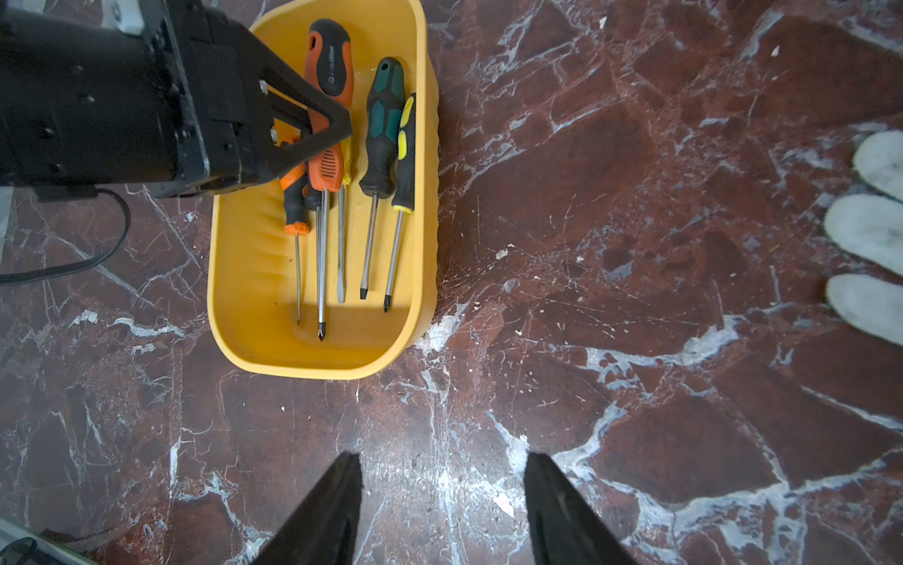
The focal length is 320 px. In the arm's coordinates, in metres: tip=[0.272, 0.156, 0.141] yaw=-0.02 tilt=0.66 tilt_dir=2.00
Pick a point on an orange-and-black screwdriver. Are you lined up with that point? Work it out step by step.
Orange-and-black screwdriver: at (328, 59)
Going straight down, the gripper lands at: (505, 385)
Offset right in the picture ~ -0.099 m
Offset up in the picture ~ 0.195 m
Picture right, in the arm's axes = (cos(yaw), sin(yaw)) = (cos(-0.02), sin(-0.02)) = (1.000, -0.020)
Picture up, in the arm's axes = (-sin(yaw), cos(yaw)) = (0.020, 1.000)
Move = offset right * picture right + offset up * picture up = -0.099 * (1.000, -0.020) + 0.195 * (0.020, 1.000) = (-0.095, 0.197) m
New position = tip + move = (0.272, 0.156) + (-0.095, 0.197) = (0.177, 0.353) m
Distance to move = sqrt((-0.095)**2 + 0.197**2) = 0.219 m
Lined up (within 0.02 m)? 0.219 >= 0.02, so no
